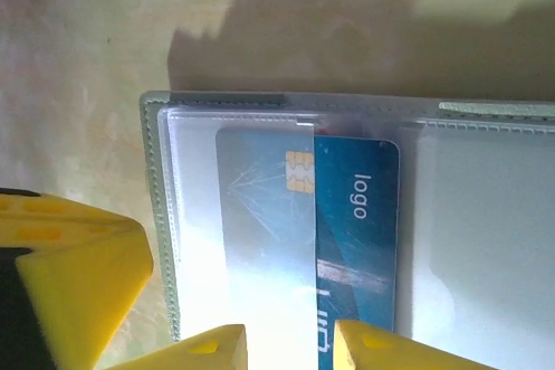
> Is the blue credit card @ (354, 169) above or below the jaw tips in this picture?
above
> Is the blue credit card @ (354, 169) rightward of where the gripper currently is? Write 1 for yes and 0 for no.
1
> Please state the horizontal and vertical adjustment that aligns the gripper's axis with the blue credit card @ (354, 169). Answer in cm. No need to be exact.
right: 2, then up: 3
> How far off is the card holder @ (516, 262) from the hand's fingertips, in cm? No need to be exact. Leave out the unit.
5
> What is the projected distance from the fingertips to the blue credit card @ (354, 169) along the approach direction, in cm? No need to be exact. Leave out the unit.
3
